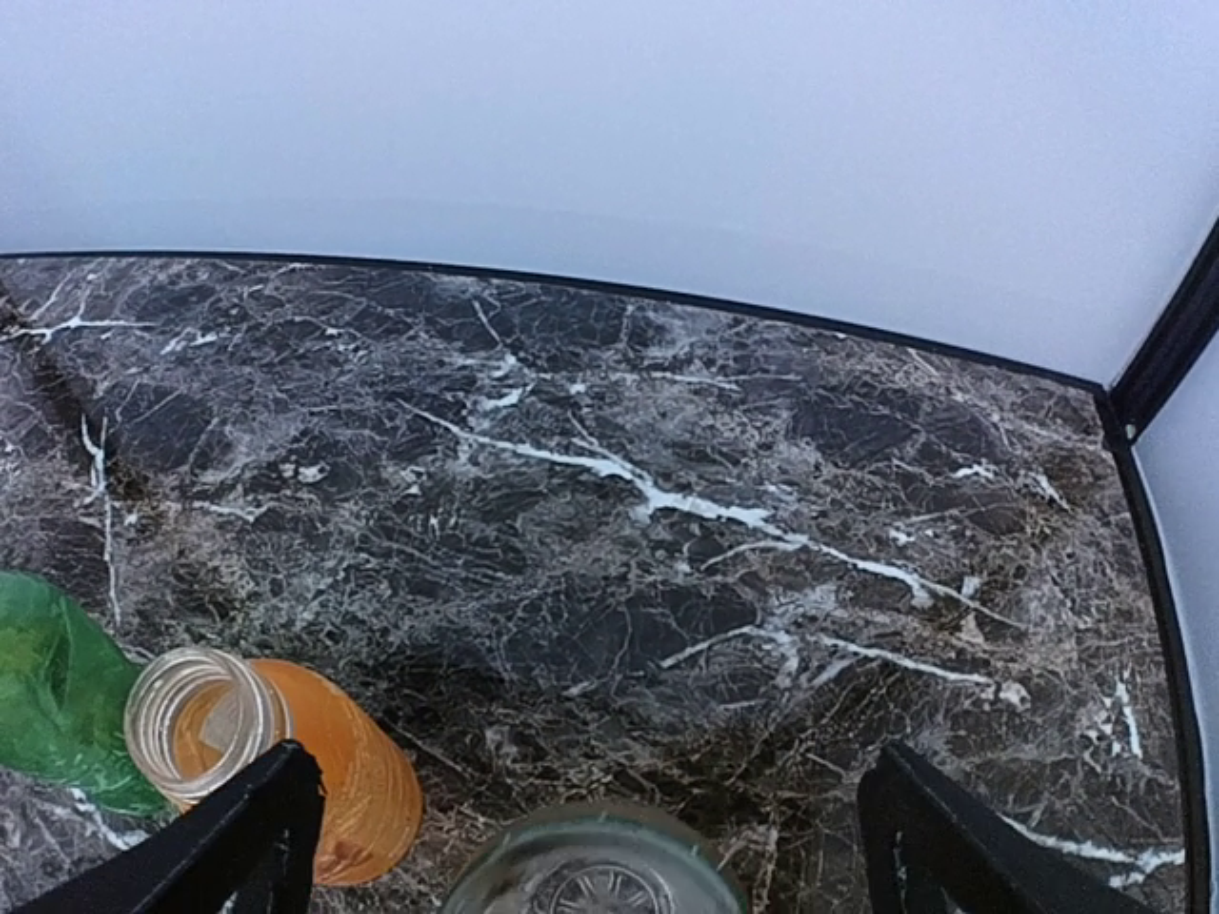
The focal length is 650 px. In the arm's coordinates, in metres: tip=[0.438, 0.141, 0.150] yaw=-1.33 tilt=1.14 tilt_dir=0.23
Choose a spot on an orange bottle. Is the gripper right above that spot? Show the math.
Orange bottle: at (204, 709)
Where the gripper would land: (591, 856)
Offset right in the picture ≈ -0.092 m
Offset up in the picture ≈ 0.017 m
Picture right, in the arm's axes = (cos(yaw), sin(yaw)) = (cos(-1.33), sin(-1.33)) = (0.238, -0.971)
Picture up, in the arm's axes = (-sin(yaw), cos(yaw)) = (0.971, 0.238)
Move = offset right × picture right + offset up × picture up = -0.092 × (0.238, -0.971) + 0.017 × (0.971, 0.238) = (-0.005, 0.093) m
Target = tip + move = (0.438, 0.141) + (-0.005, 0.093) = (0.433, 0.234) m
Length of the move = √((-0.005)² + 0.093²) = 0.093 m
Lined up (within 0.02 m)? 0.093 ≥ 0.02, so no
